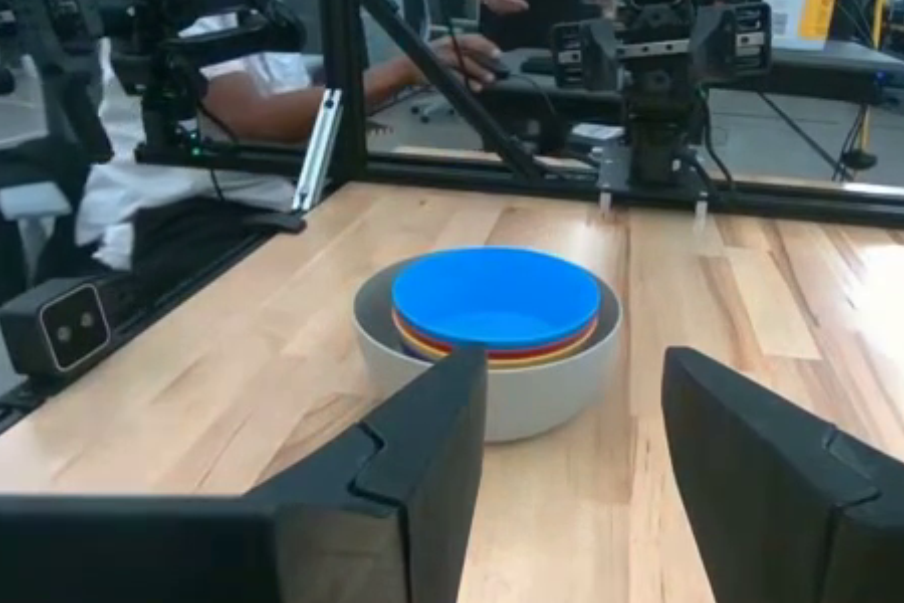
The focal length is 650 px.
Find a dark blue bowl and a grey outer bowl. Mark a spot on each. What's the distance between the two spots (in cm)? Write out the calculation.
Dark blue bowl: pixel (495, 296), depth ~ 42.1 cm
Grey outer bowl: pixel (539, 394), depth ~ 33.7 cm
Offset in the image plane ~ 5.3 cm
Depth offset = 42.1 - 33.7 = 8.4 cm
Distance = sqrt(offset in the image plane**2 + depth offset**2) = sqrt(5.3**2 + 8.4**2) = 9.9 cm
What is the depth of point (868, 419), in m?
0.398
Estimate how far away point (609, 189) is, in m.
0.746
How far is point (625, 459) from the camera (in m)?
0.357
